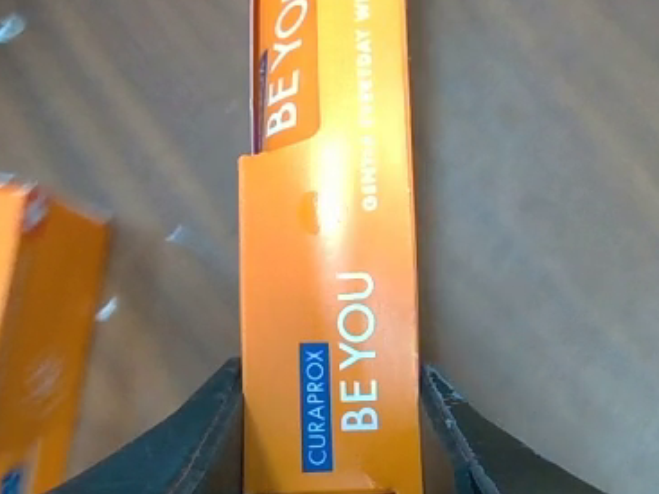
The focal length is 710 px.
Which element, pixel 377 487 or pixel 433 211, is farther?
pixel 433 211

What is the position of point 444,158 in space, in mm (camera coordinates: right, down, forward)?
(28, -21, 170)

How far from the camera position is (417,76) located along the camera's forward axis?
0.578ft

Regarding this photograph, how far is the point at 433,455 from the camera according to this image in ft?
0.335

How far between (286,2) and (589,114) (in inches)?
2.92

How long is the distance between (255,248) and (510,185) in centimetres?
6.8

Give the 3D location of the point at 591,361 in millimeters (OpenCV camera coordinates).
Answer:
(58, 26, 154)

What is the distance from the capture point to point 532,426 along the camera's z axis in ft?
0.505

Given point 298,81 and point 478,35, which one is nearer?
point 298,81

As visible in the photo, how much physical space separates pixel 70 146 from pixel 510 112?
0.114 metres

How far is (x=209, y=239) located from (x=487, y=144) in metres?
0.072

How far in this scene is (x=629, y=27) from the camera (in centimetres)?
16.8

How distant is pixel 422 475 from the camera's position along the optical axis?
0.114 metres

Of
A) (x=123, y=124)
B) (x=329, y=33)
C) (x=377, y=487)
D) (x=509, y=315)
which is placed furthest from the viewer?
(x=123, y=124)

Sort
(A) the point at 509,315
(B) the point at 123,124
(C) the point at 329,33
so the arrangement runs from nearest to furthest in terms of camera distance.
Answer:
(C) the point at 329,33 → (A) the point at 509,315 → (B) the point at 123,124

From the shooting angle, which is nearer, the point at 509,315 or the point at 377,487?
the point at 377,487

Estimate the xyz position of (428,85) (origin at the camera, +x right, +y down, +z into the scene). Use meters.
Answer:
(0.024, -0.039, 0.175)

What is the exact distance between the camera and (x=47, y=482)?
0.549ft

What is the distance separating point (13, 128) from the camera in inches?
7.70

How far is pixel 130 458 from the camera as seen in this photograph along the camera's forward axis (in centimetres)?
9.1

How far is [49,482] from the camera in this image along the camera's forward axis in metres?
0.167

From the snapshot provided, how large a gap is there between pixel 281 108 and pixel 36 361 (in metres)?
0.079

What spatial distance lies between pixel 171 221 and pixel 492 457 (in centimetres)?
11.5
